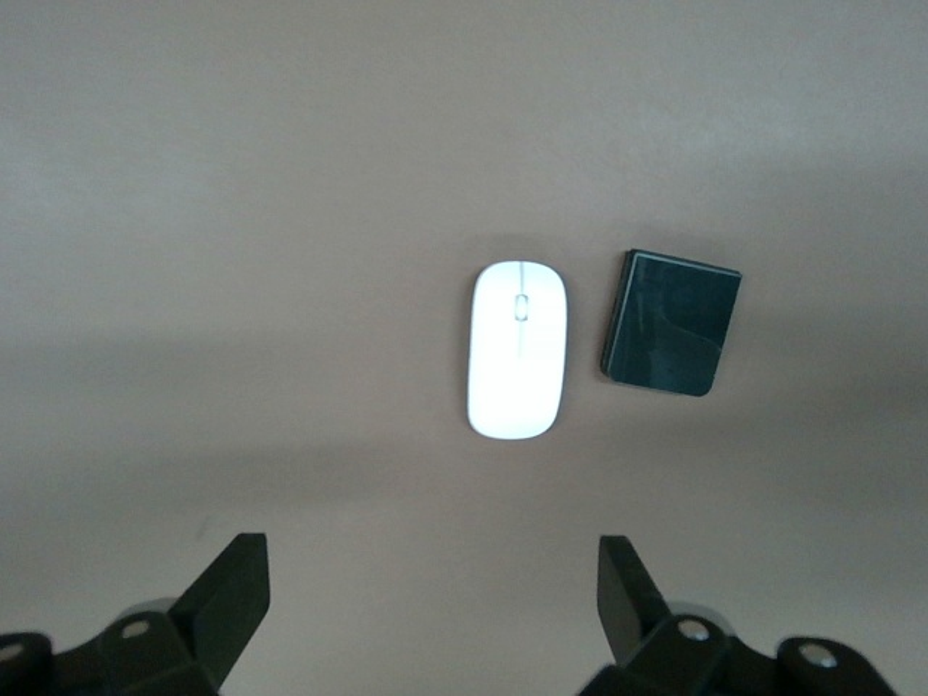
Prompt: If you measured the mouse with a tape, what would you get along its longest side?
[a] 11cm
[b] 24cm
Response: a

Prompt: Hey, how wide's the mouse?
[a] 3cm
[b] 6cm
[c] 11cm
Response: b

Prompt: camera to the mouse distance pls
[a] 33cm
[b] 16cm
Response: a

